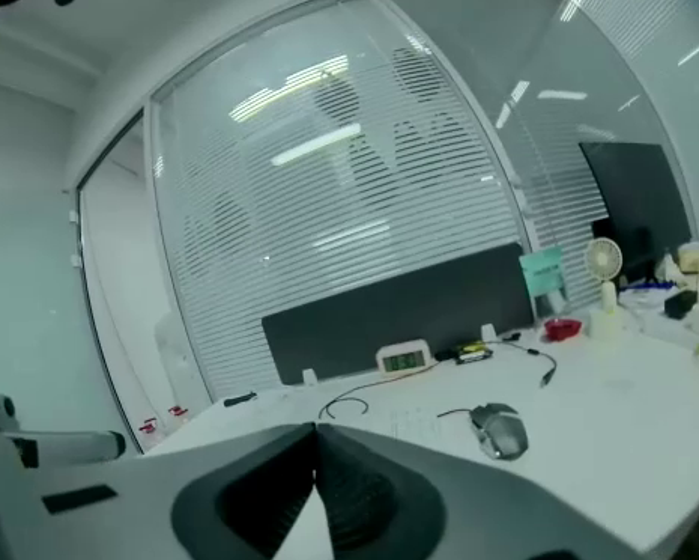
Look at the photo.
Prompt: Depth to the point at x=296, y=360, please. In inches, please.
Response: 25.6 inches.

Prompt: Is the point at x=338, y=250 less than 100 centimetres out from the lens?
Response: Yep.

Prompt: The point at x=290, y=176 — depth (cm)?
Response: 73.7 centimetres.

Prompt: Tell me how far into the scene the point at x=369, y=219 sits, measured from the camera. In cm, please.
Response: 69.9 centimetres.

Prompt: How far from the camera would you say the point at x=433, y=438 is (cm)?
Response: 29.1 centimetres.

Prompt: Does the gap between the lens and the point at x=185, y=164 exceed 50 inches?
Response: Nope.

